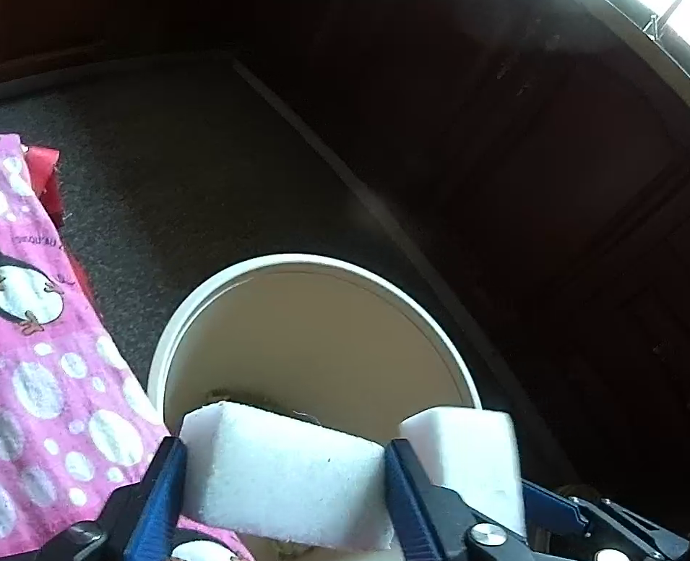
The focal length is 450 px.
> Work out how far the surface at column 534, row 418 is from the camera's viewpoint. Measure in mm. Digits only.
985
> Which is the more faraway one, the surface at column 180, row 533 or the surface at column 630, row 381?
surface at column 630, row 381
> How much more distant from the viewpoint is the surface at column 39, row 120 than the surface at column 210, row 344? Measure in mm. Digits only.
535
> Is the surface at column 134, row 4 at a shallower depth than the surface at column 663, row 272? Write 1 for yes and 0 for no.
0
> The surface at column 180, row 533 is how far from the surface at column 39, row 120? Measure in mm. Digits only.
1166
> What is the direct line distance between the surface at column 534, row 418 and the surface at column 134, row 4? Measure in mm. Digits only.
1474
